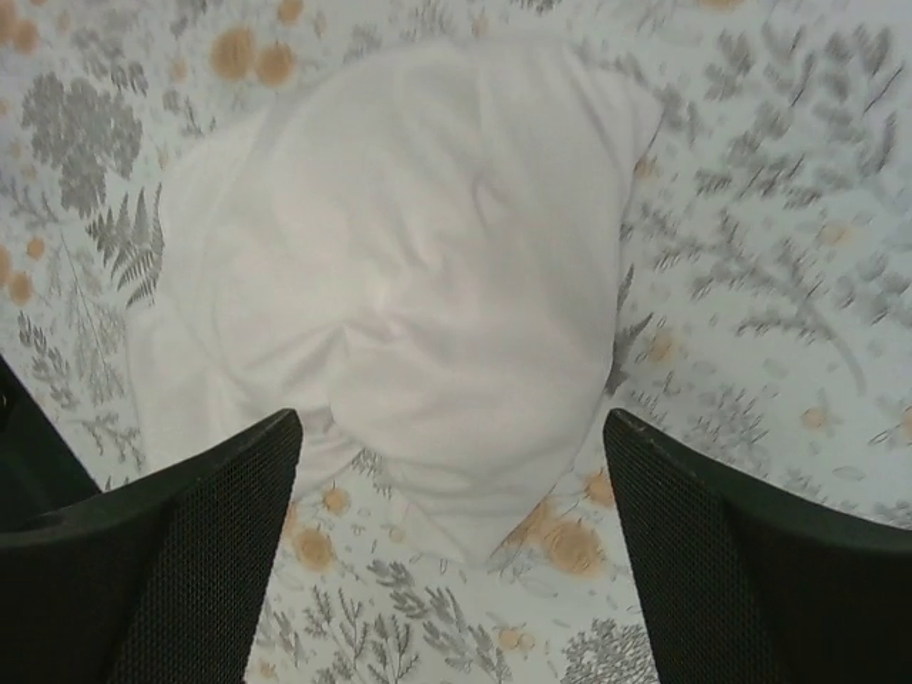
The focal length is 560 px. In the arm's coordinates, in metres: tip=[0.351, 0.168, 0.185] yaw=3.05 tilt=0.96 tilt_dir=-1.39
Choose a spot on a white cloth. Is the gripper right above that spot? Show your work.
White cloth: at (391, 267)
Where the gripper would land: (568, 393)
Gap right in the image ≈ -0.089 m
Gap up in the image ≈ 0.068 m
Image right, in the arm's axes = (cos(yaw), sin(yaw)) = (cos(3.05), sin(3.05)) = (-0.996, 0.091)
Image up, in the arm's axes = (-sin(yaw), cos(yaw)) = (-0.091, -0.996)
Move = gap right × image right + gap up × image up = -0.089 × (-0.996, 0.091) + 0.068 × (-0.091, -0.996) = (0.082, -0.076) m
New position = tip + move = (0.351, 0.168) + (0.082, -0.076) = (0.433, 0.092) m
Length of the move = √(0.082² + (-0.076)²) = 0.112 m
Lined up (within 0.02 m)? 0.112 ≥ 0.02, so no
